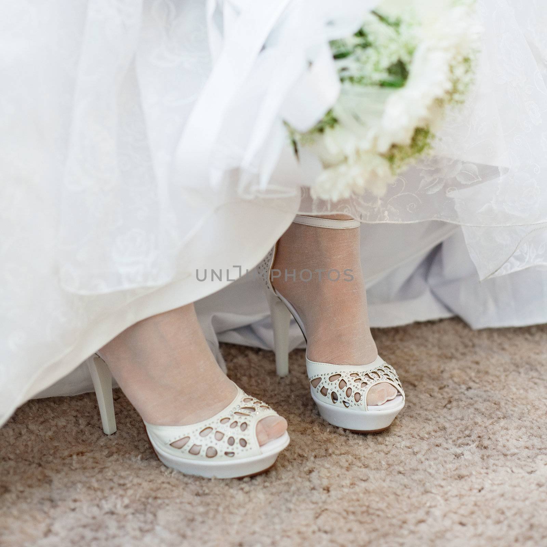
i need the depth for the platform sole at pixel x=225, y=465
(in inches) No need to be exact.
about 31 inches

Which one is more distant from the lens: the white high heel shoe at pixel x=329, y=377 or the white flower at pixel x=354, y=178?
the white high heel shoe

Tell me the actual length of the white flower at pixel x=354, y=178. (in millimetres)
about 68 millimetres

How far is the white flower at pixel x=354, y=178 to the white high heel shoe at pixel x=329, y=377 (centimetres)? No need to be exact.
about 28 centimetres

